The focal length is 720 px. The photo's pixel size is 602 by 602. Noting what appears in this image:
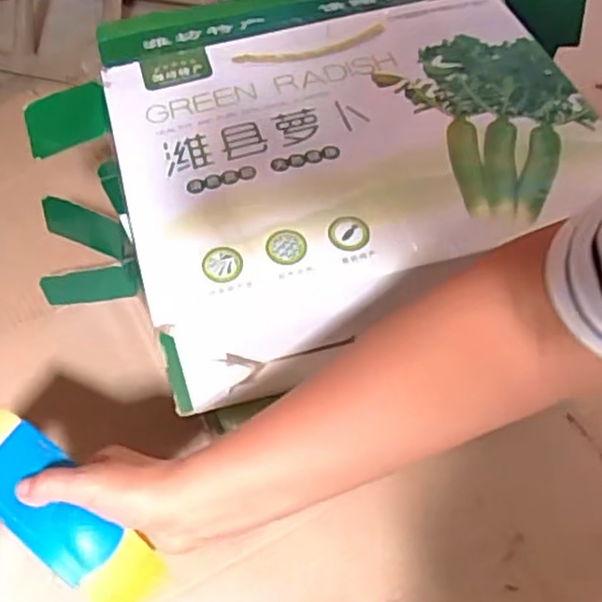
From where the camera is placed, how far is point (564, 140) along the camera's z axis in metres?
0.532

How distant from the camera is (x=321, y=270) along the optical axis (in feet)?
1.554

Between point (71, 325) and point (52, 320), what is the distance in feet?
0.074

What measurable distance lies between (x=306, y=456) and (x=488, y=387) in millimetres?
100

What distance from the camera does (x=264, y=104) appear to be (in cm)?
55.1

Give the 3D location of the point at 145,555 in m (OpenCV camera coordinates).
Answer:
(-0.099, 0.159, 0.453)

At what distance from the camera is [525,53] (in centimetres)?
58.7

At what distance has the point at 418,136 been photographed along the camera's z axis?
53.3 centimetres

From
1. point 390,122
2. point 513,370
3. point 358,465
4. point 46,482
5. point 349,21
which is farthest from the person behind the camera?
point 349,21

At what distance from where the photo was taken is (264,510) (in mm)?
411

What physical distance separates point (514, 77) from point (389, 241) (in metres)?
0.194

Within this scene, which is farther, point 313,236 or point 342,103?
point 342,103

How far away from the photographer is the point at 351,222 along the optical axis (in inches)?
19.16

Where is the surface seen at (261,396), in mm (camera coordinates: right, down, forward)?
(-32, 73, 565)

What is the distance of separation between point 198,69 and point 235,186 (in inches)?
5.32

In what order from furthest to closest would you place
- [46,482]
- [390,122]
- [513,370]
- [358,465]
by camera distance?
[390,122], [46,482], [358,465], [513,370]

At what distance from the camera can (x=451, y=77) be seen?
1.862 ft

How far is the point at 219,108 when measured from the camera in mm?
548

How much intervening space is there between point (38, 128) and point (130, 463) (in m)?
0.307

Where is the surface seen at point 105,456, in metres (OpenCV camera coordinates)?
(-0.126, 0.099, 0.454)

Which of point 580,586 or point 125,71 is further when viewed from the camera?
point 580,586

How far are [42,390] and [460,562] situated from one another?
0.426 meters

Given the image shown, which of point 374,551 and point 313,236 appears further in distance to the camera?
point 374,551
